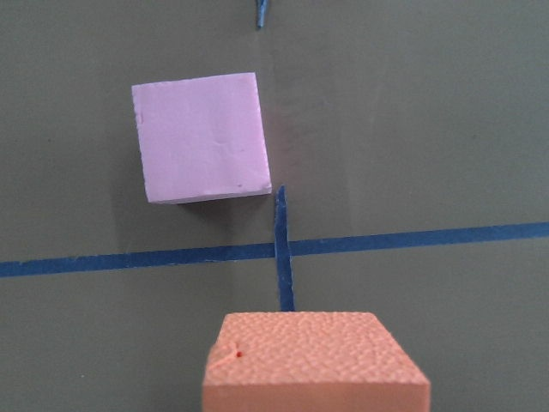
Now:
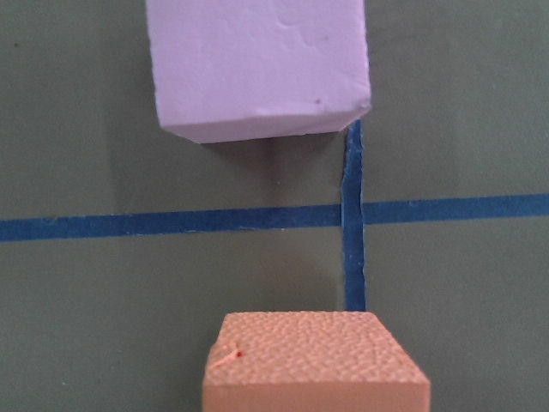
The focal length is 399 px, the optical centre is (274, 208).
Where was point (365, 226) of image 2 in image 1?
[292, 257]
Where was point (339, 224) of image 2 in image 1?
[273, 256]
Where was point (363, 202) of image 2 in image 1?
[289, 241]
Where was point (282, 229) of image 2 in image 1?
[234, 261]
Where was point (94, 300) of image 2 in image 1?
[103, 315]
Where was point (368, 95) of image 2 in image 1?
[269, 181]
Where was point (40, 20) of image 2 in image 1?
[68, 124]
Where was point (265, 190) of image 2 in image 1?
[221, 234]
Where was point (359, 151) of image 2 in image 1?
[284, 206]
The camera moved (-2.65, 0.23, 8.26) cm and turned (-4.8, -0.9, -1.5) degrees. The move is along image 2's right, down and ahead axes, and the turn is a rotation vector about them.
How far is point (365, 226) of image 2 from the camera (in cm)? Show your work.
Same point in image 1: (292, 257)
Lens distortion: small
With the camera's turn undone = (292, 257) rotated by (4.8, 0.9, 1.5) degrees = (297, 224)
Parallax in x = 297 - 365 = -68 px
Pixels from centre = 297 - 274 = 23 px
Depth = (focal length × move right - pixels from centre × move ahead) / parallax = (399 × (-2.65) - 23 × 8.26) / (-68) = (-1057.35 - 189.98) / (-68) = -1247.33 / (-68) = 18.3 cm
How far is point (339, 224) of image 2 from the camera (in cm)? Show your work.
Same point in image 1: (273, 256)
Lens distortion: small
With the camera's turn undone = (273, 256) rotated by (4.8, 0.9, 1.5) degrees = (278, 222)
Parallax in x = 278 - 339 = -61 px
Pixels from centre = 278 - 274 = 4 px
Depth = (focal length × move right - pixels from centre × move ahead) / parallax = (399 × (-2.65) - 4 × 8.26) / (-61) = (-1057.35 - 33.04) / (-61) = -1090.39 / (-61) = 17.9 cm
